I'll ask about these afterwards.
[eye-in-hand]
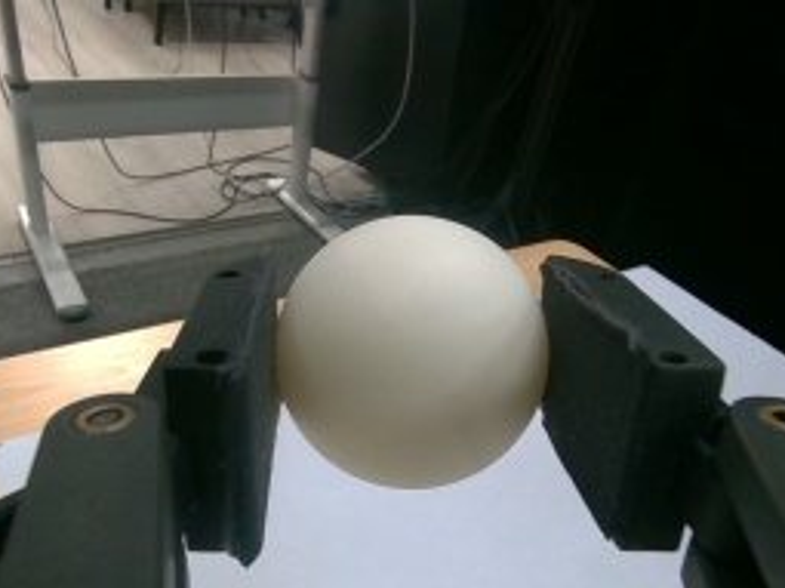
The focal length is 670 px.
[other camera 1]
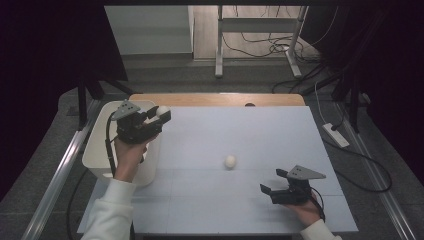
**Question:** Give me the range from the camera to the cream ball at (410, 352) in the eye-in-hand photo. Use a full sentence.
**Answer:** The distance from the camera to the cream ball at (410, 352) in the eye-in-hand photo is 10.1 cm.

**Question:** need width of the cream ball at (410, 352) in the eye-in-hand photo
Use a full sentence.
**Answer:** The true width of the cream ball at (410, 352) in the eye-in-hand photo is 4.4 cm.

